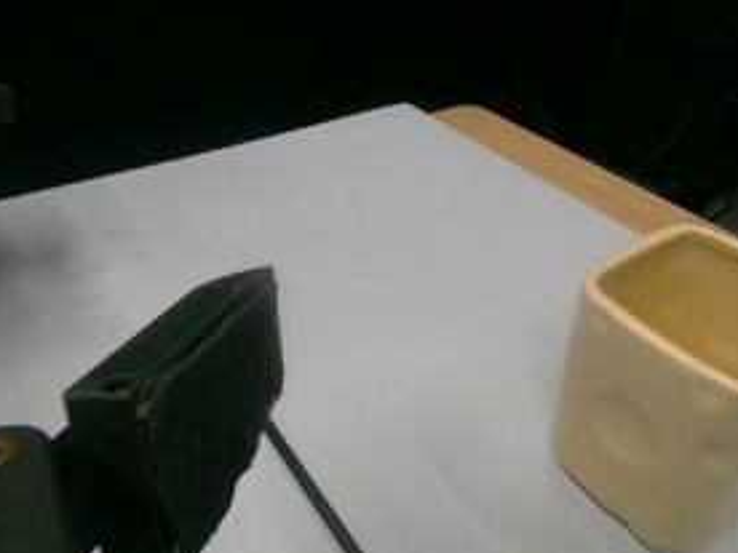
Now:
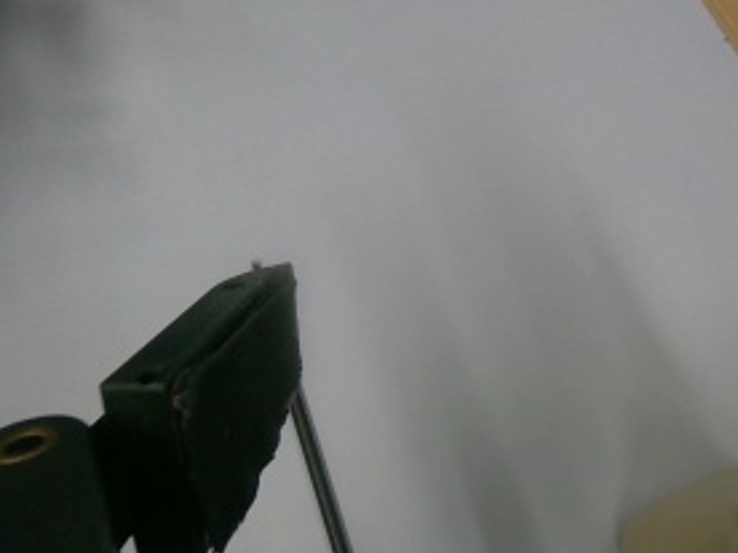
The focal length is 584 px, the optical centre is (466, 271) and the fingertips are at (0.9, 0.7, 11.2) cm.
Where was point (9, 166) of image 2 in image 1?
[18, 345]
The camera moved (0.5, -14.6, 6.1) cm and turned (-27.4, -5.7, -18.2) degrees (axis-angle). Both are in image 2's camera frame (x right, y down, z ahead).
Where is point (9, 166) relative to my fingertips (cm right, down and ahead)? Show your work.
Same point in image 1: (18, 345)
Lens distortion: small
With the camera's turn undone = (18, 345) rotated by (27.4, 5.7, 18.2) degrees = (105, -81)
Disparity in y = -81 - 166 = -247 px
Pixels from centre = -81 - 271 = -352 px
Depth = (focal length * move down - pixels from centre * move ahead) / disparity = (584 * (-14.6) - (-352) * 6.1) / (-247) = (-8526.4 - (-2147.2)) / (-247) = -6379.2 / (-247) = 25.8 cm
Right of the camera: about -20.5 cm
Down from the camera: about -4.7 cm
From the fingertips = (right, down, depth) - fingertips = (-20.5, -4.7, 25.8) - (0.9, 0.7, 11.2) = (-21.4, -5.4, 14.6) cm
Between the fingers? no
